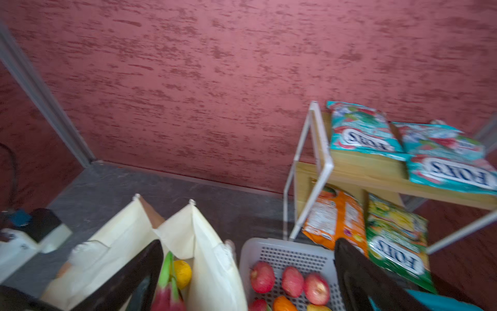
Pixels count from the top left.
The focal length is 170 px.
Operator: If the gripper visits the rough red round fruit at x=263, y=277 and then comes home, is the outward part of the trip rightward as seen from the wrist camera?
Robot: yes
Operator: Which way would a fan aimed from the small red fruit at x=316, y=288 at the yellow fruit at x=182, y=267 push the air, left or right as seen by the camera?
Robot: left
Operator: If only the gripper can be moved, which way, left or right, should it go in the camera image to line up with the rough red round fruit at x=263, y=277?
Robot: right
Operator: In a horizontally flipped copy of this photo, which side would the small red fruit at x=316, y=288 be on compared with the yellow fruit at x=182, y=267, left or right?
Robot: left
